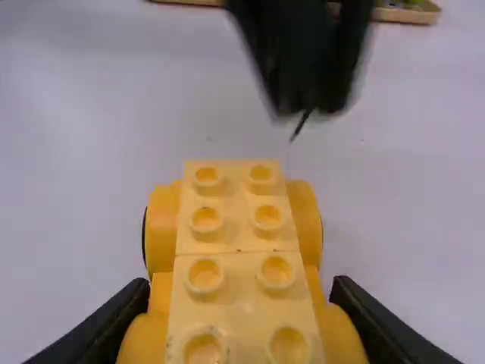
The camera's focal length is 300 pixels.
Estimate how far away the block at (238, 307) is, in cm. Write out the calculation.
Real span ≈ 3.0 cm
Opposite edges: (170, 307), (312, 307)
Span in pixels = 312 − 170 = 142 px
Depth = focal length × real span / span in pixels = 300 × 3.0 / 142 = 6.3 cm
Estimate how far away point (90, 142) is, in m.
0.167
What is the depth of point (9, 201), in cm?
13.5
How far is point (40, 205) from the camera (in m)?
0.135
